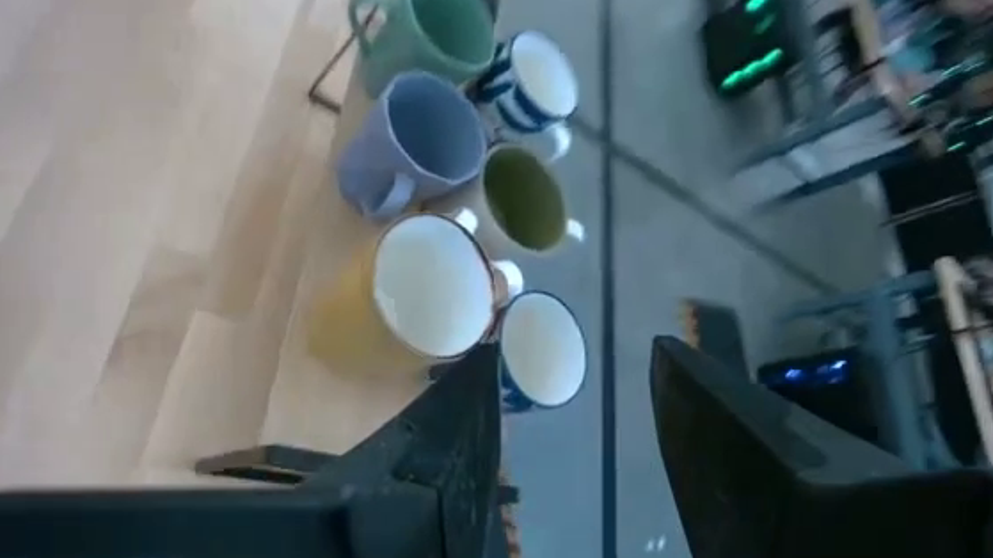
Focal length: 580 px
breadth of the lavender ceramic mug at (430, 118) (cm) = 8
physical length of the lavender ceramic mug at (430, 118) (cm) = 12
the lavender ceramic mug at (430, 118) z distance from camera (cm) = 44
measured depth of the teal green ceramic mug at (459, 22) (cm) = 50
